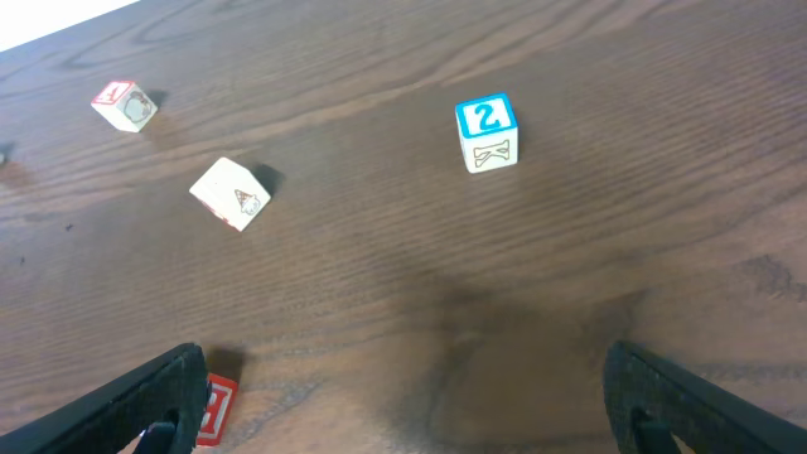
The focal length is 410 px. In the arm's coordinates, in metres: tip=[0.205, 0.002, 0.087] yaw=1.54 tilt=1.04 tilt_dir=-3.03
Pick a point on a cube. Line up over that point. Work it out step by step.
Cube: at (486, 119)
Going straight down, the gripper lands at: (456, 432)
Error right in the image ≈ 0.031 m
Error up in the image ≈ 0.150 m
Image right, in the arm's axes = (cos(yaw), sin(yaw)) = (cos(1.54), sin(1.54)) = (0.031, 1.000)
Image up, in the arm's axes = (-sin(yaw), cos(yaw)) = (-1.000, 0.031)
Move = error right × image right + error up × image up = 0.031 × (0.031, 1.000) + 0.150 × (-1.000, 0.031) = (-0.149, 0.036) m
Goal = tip + move = (0.205, 0.002) + (-0.149, 0.036) = (0.056, 0.038) m
Length of the move = √((-0.149)² + 0.036²) = 0.153 m
Lined up before the move (within 0.02 m)? 0.153 ≥ 0.02, so no
